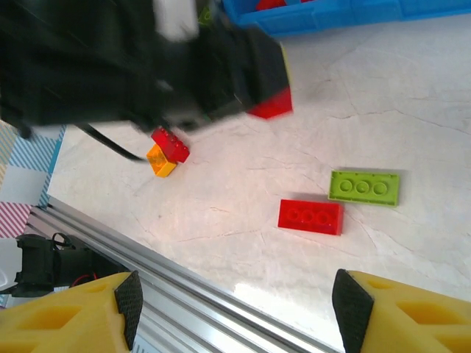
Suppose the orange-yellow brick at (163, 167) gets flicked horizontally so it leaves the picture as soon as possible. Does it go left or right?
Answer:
Left
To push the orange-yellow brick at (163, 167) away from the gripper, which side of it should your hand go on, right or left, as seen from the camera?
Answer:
Right
